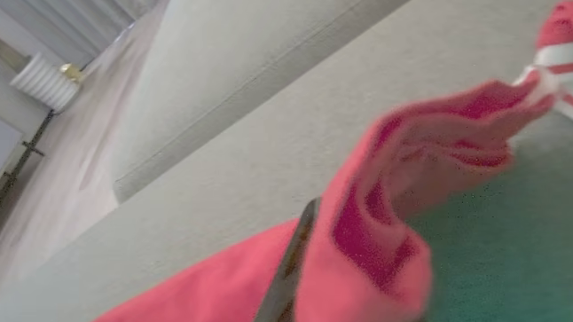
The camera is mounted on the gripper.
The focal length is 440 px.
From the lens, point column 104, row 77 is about 315.2 cm away.
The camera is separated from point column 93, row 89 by 316.4 cm.
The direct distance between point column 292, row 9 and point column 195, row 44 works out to 18.3 cm.
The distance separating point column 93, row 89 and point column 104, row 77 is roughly 11.0 cm.
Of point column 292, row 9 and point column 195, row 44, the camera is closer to point column 292, row 9.
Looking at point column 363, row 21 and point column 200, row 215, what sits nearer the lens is point column 200, row 215.
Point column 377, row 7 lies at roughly 47.1 cm from the camera.
